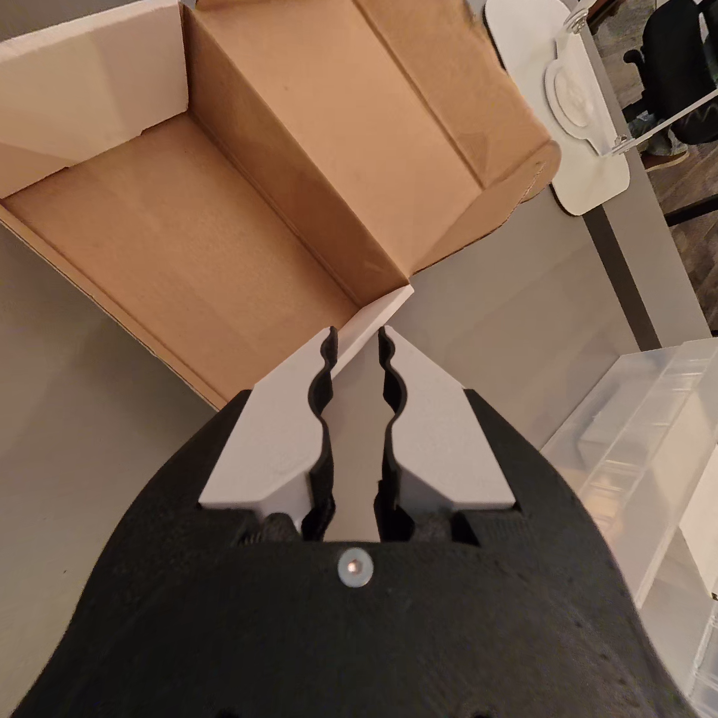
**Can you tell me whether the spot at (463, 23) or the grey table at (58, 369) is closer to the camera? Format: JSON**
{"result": "grey table at (58, 369)"}

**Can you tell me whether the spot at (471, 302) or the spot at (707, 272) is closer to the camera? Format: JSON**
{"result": "spot at (471, 302)"}

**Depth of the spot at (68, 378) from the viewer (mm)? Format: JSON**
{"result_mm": 137}

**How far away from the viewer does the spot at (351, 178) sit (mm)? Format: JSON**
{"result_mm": 157}

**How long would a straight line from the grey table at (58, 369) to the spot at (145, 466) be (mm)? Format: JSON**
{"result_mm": 58}

